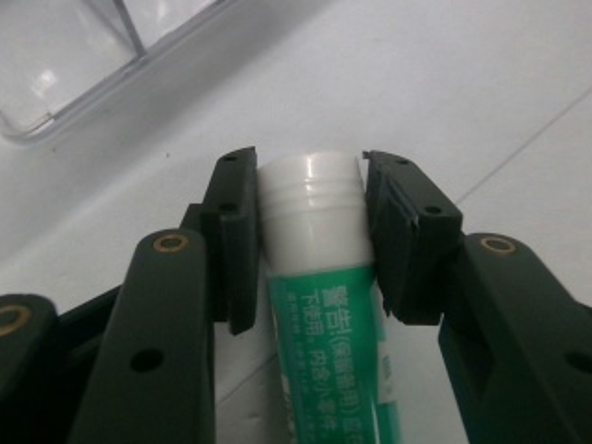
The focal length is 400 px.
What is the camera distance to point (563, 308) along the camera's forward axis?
0.062 m

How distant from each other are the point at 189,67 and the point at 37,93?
44 mm

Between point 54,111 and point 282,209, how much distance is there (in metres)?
0.074

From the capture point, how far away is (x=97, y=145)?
112 mm

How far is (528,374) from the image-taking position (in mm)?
53

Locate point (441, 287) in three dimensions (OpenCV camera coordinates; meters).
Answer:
(0.029, 0.013, 0.082)

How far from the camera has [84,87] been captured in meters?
0.114

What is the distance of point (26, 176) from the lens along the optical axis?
108mm

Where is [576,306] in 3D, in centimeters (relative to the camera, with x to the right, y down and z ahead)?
(4.3, 1.3, 6.3)

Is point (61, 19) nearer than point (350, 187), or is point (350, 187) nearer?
point (350, 187)

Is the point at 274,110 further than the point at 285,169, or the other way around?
the point at 274,110

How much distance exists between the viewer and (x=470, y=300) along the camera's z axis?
71 millimetres

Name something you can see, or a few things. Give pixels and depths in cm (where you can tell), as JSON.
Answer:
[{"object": "green glue stick", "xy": [322, 278], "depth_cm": 8.8}, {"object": "clear box", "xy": [32, 63]}]

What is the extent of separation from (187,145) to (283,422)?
81mm

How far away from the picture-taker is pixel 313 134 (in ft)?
0.392

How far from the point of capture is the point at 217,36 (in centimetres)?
12.1

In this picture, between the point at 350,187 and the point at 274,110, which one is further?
the point at 274,110

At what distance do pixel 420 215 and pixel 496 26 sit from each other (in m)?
0.096
